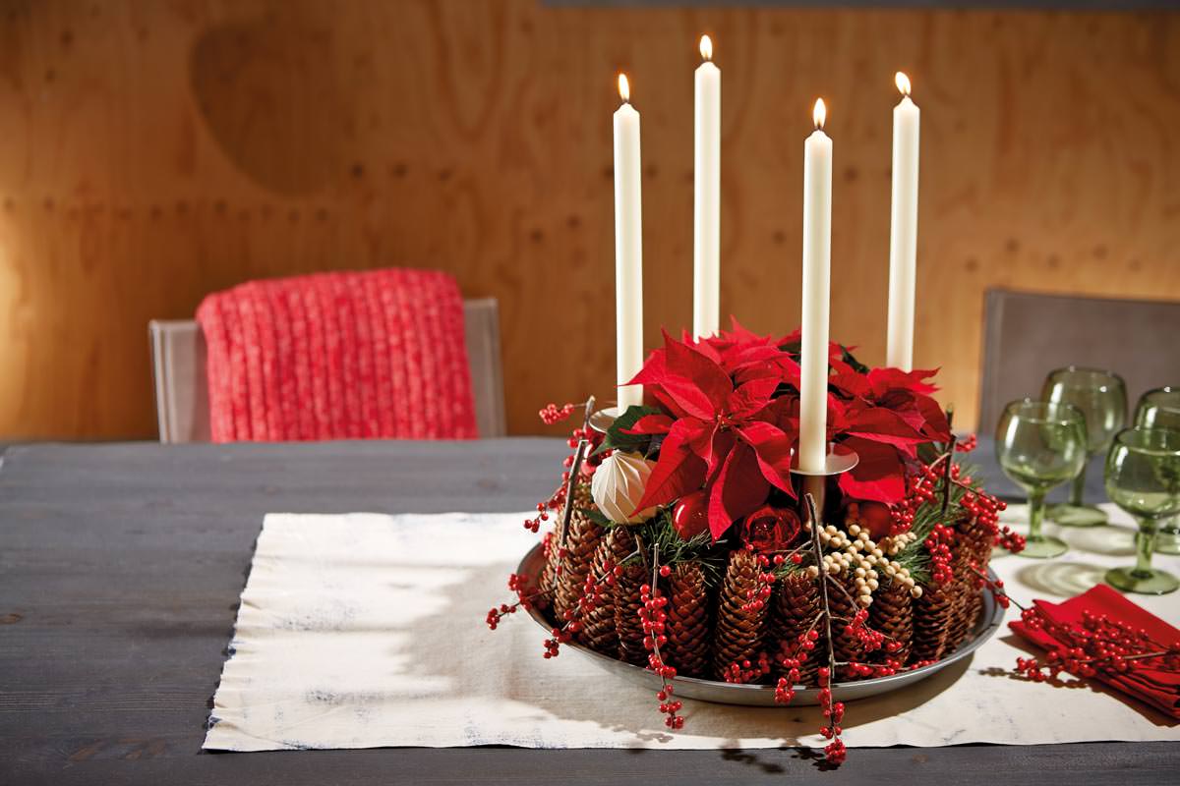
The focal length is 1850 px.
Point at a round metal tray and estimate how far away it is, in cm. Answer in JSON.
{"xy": [768, 690], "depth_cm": 133.1}
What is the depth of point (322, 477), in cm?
188.1
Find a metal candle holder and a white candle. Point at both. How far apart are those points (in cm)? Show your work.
Metal candle holder: pixel (820, 477), depth ≈ 136.5 cm
White candle: pixel (816, 297), depth ≈ 132.1 cm
Difference in the image plane ≈ 13.1 cm
Depth difference = 136.5 - 132.1 = 4.4 cm
Straight-line distance = sqrt(difference in the image plane^2 + depth difference^2) = sqrt(13.1^2 + 4.4^2) = 13.8 cm
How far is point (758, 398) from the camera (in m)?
1.36
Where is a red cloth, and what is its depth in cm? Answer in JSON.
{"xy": [338, 359], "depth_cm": 233.7}
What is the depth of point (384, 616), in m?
1.53
